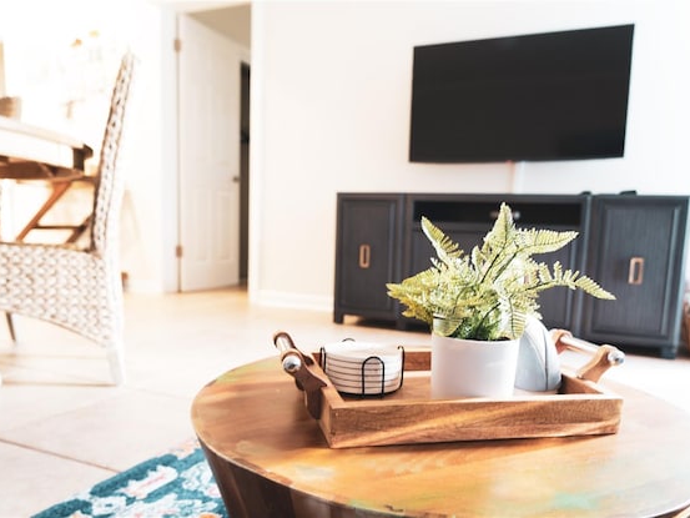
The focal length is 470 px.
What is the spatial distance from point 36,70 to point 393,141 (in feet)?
9.65

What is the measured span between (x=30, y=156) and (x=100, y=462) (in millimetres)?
812

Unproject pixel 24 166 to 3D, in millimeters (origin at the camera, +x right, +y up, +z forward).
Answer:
(-1062, 306, 1576)

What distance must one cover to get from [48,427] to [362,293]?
1.60m

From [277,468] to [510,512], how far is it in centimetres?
20

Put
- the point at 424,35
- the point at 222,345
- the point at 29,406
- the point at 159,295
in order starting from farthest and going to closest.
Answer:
the point at 159,295, the point at 424,35, the point at 222,345, the point at 29,406

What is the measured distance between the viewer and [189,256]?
145 inches

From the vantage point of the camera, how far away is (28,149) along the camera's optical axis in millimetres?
1244

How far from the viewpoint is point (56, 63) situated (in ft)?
11.9

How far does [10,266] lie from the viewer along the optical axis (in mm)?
1331

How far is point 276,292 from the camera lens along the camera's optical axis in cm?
315

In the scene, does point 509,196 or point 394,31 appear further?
point 394,31

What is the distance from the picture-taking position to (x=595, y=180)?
7.80ft

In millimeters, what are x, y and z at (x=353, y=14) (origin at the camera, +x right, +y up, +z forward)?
(54, 1476, 2824)

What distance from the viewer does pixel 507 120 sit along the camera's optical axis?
240cm

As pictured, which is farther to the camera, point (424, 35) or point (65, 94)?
point (65, 94)

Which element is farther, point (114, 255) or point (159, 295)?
point (159, 295)

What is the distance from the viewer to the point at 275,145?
10.2 feet

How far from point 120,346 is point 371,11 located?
2.34 metres

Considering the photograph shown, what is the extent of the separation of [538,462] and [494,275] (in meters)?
0.20

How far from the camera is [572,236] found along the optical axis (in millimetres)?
530

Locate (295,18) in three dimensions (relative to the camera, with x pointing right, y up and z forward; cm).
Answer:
(-32, 153, 299)

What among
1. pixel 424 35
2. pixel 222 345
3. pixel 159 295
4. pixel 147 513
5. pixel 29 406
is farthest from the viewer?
pixel 159 295
